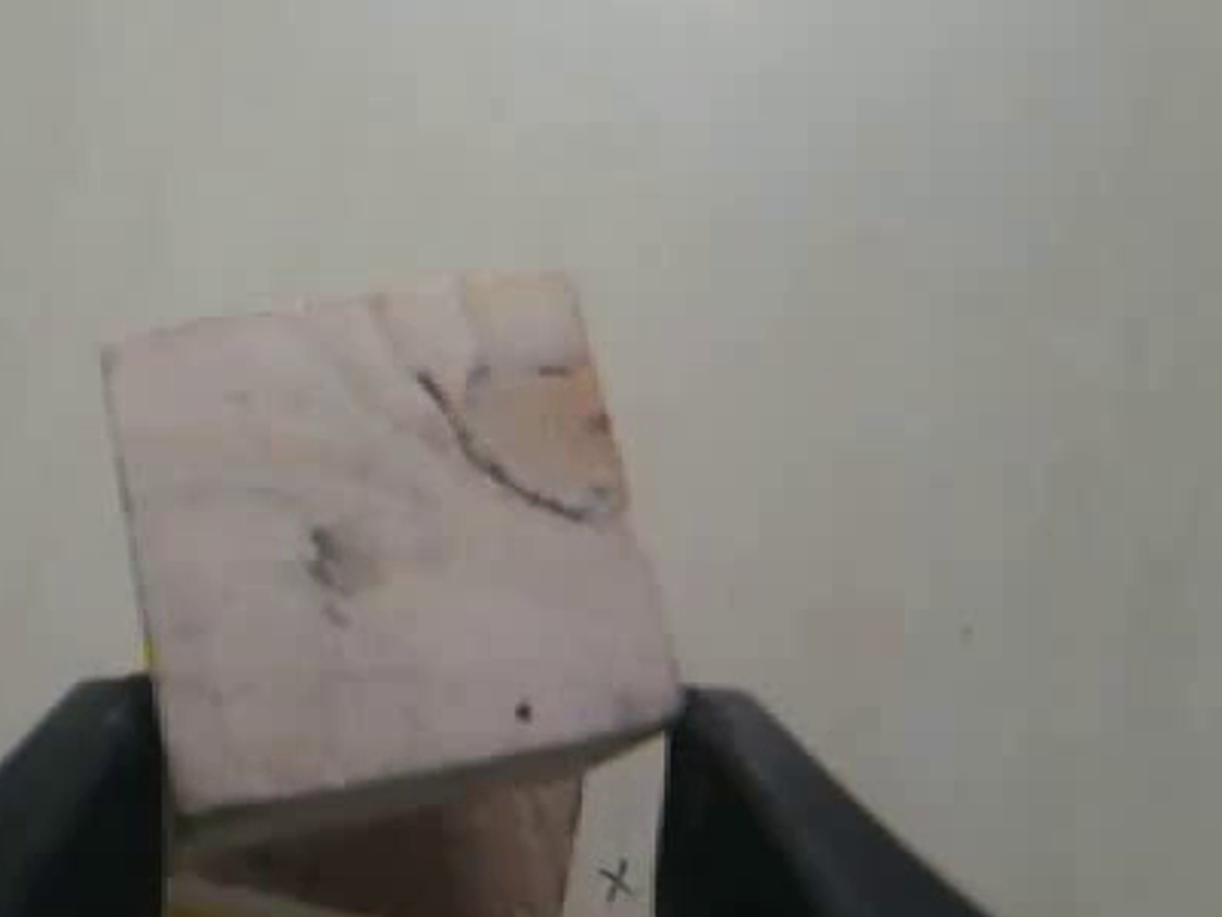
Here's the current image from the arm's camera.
Seen from the camera, the small wood cube at (400, 601) lies at a depth of 11.3 cm.
The small wood cube at (400, 601) is roughly 3.8 cm across.
